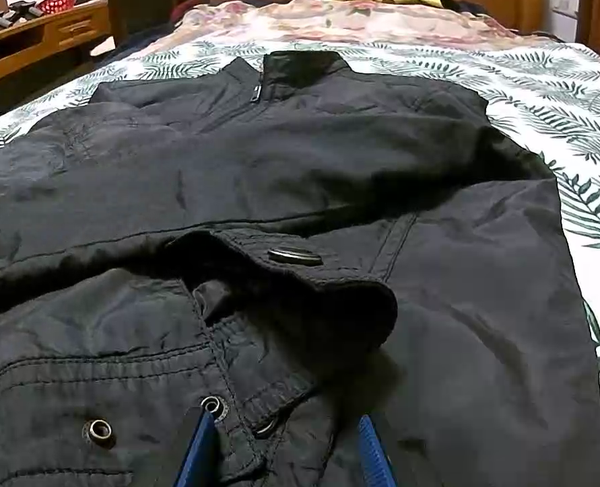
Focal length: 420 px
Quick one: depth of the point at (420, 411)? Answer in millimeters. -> Approximately 118 millimeters.
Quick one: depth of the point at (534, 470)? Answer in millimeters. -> Approximately 95 millimeters.
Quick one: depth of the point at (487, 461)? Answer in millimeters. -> Approximately 101 millimeters.
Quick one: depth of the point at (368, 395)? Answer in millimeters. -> Approximately 124 millimeters.
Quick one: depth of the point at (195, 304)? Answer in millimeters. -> Approximately 151 millimeters.
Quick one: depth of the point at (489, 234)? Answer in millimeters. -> Approximately 191 millimeters.
